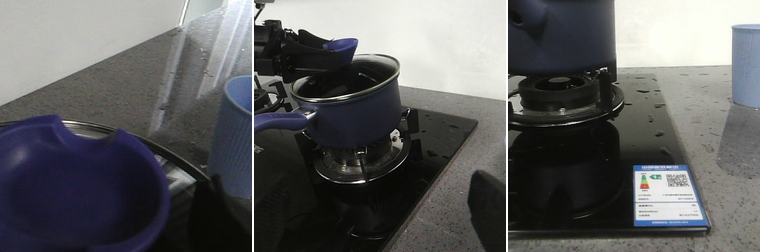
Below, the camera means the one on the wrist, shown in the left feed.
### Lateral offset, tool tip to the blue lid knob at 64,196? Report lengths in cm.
0.7 cm to the left

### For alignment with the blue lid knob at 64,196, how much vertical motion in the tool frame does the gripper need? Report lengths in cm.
0.4 cm up

